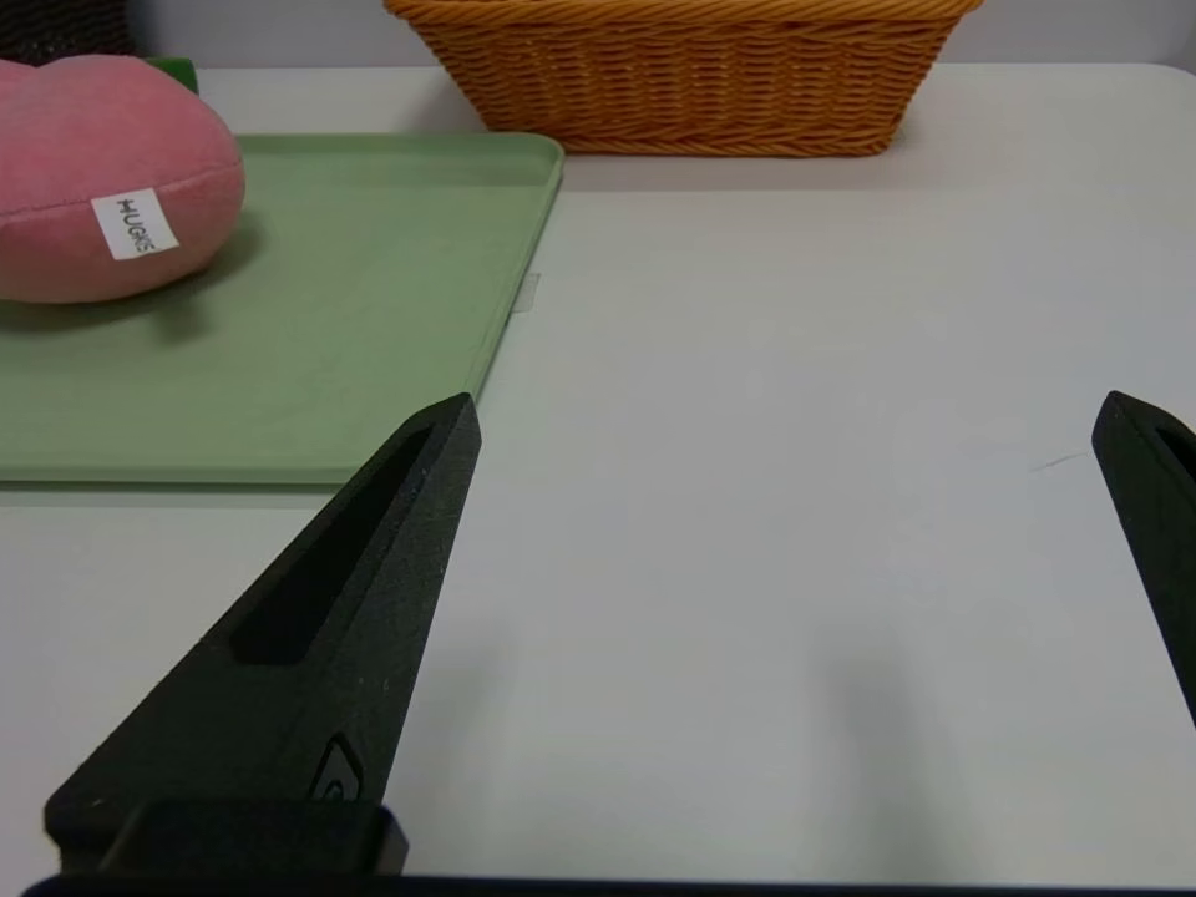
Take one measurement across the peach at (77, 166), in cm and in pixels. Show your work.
True size ≈ 9.7 cm
Opposite edges: (77, 56), (77, 303)
Apparent size = 303 − 56 = 247 px
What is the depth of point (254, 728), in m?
0.065
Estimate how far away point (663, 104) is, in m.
0.423
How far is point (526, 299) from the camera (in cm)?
34.5
